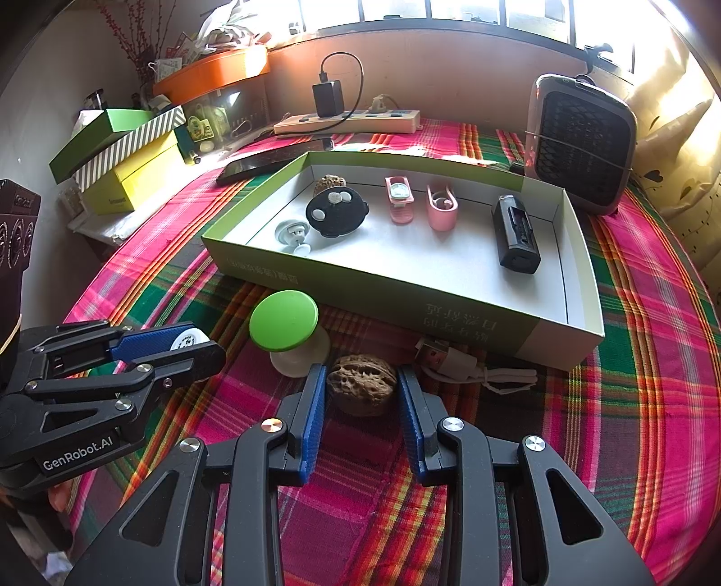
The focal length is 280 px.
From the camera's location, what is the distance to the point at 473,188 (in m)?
0.206

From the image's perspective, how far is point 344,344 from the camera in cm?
14.4

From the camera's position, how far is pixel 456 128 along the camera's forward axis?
1.246ft

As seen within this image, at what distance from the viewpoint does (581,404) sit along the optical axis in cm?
10.2

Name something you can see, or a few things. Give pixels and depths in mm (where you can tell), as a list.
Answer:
- white USB cable (473,368)
- walnut (362,390): 104 mm

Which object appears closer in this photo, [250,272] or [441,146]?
[250,272]

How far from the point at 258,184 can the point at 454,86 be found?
41.1 cm

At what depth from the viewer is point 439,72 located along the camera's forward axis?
37.4cm

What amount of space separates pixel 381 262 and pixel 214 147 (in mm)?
545

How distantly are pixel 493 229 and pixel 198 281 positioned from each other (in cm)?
23.4

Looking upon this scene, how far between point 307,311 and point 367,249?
8.2cm

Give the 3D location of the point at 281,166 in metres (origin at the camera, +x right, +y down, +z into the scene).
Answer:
(-0.095, -0.169, 0.306)

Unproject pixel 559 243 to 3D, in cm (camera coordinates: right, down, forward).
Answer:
(15.4, -4.5, 16.8)

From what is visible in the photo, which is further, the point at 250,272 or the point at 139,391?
the point at 250,272

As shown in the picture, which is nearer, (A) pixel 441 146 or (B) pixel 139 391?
(B) pixel 139 391

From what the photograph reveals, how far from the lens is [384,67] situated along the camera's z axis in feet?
1.325

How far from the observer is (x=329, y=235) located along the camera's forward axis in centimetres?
19.2

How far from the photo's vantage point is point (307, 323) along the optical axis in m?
0.119
